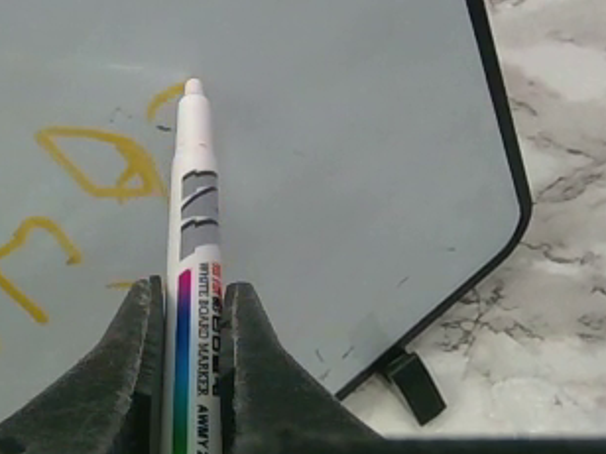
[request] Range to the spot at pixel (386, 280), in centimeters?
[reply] 27.4 cm from the camera.
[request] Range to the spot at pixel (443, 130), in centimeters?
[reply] 24.4 cm from the camera.
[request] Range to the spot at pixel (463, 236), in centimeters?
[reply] 28.3 cm from the camera.
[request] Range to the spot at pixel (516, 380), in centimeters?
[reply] 31.2 cm from the camera.
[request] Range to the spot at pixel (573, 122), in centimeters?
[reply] 35.1 cm from the camera.
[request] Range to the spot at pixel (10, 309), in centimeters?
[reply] 19.1 cm from the camera.
